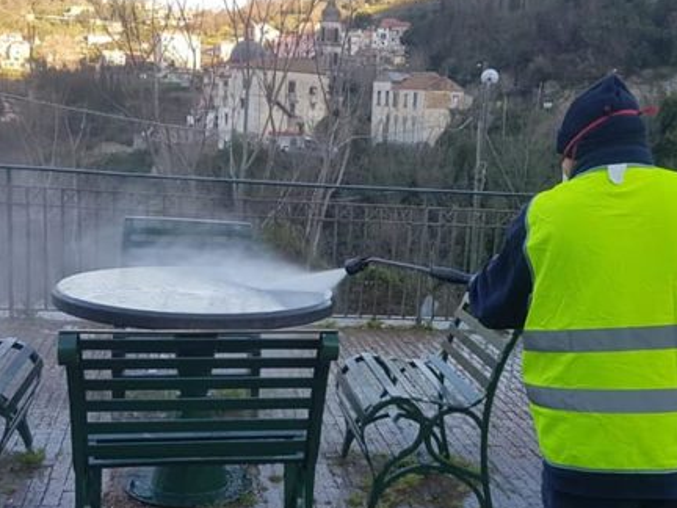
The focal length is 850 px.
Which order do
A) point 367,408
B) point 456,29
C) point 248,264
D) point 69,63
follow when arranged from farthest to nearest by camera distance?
1. point 456,29
2. point 69,63
3. point 248,264
4. point 367,408

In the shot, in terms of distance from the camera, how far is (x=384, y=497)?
3679 millimetres

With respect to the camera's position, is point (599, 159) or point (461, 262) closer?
point (599, 159)

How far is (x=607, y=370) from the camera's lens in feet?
6.25

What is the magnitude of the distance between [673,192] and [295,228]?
7.60 meters

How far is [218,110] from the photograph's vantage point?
542 inches

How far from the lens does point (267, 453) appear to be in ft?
8.96

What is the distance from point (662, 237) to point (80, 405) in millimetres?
1660

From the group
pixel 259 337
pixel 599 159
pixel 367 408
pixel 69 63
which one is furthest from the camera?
pixel 69 63

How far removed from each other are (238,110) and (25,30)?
34.9 ft

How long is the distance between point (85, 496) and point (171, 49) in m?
11.7

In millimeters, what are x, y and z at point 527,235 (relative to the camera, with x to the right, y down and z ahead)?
(454, -43, 2042)

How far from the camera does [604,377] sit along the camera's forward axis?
1910 mm

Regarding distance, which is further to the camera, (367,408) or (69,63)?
(69,63)

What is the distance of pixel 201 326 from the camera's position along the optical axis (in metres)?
3.04

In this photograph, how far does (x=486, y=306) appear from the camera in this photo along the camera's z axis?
2196 mm

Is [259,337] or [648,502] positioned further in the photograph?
[259,337]

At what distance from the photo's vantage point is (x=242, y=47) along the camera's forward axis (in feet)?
42.3

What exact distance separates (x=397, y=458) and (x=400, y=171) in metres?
20.7

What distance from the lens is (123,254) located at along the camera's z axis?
5085mm

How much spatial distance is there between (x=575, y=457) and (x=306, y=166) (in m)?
12.6

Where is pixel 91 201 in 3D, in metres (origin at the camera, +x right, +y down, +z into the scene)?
(-2.17, -0.46, 7.62)

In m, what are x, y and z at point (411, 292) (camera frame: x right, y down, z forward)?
(0.79, 0.42, 9.19)
